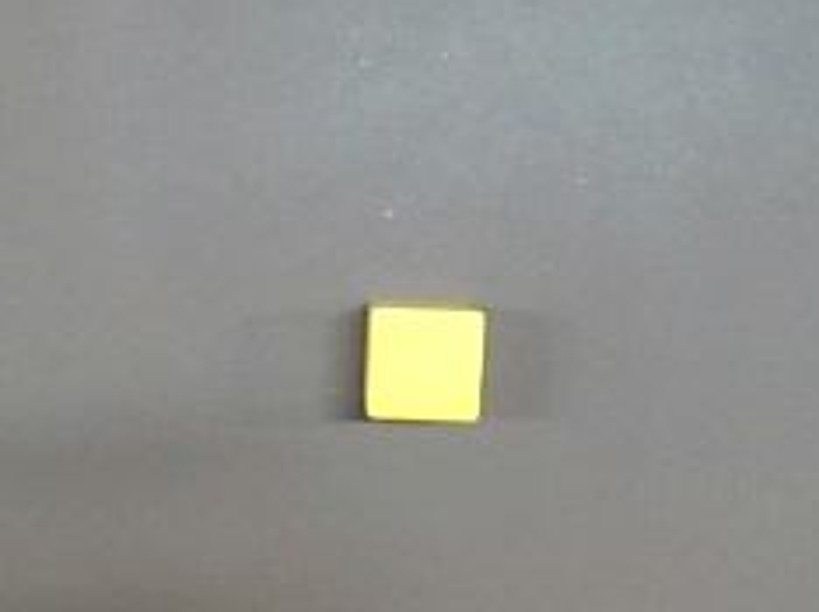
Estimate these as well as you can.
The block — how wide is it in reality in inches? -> 2.2 inches.
